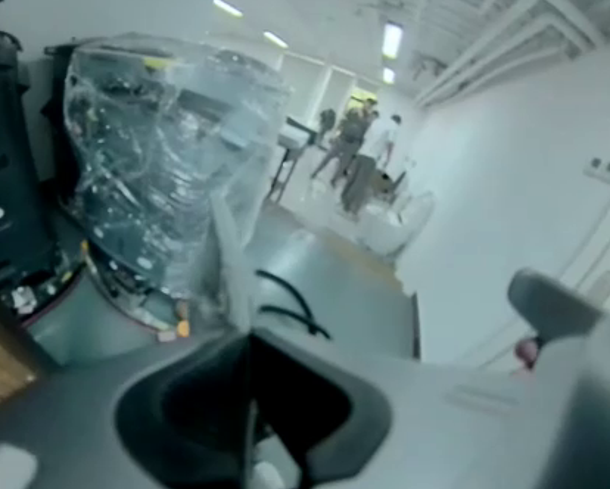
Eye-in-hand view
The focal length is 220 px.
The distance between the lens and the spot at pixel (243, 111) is 0.44 metres.
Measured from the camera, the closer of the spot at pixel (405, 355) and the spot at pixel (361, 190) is the spot at pixel (405, 355).
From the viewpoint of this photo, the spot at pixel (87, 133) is 0.34 metres away.
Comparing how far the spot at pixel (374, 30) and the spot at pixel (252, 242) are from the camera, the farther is the spot at pixel (374, 30).
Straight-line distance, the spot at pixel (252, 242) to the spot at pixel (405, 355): 1.32 metres.
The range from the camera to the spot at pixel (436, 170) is 2.99 metres.
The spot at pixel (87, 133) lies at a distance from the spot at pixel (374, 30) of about 4.20 metres.
